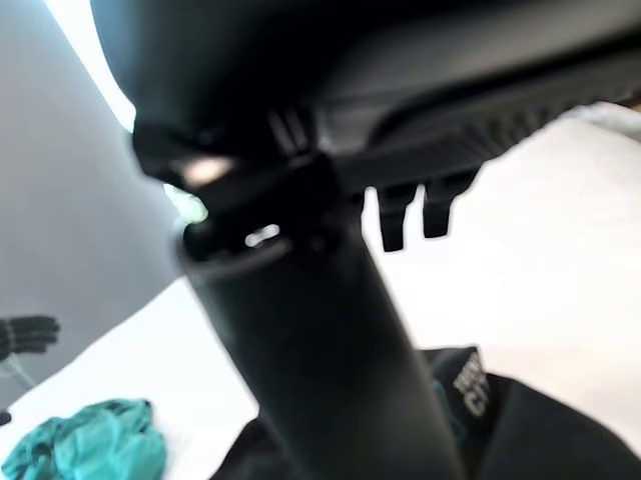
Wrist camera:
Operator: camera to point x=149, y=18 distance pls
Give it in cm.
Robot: 4.2
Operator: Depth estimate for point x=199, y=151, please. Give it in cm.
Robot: 5.8
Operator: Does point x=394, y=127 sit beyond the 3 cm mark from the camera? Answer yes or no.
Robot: Yes
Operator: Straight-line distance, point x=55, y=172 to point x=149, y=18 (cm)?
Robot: 129.7
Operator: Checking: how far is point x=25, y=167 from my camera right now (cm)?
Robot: 96.2
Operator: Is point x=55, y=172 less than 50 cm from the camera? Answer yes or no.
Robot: No
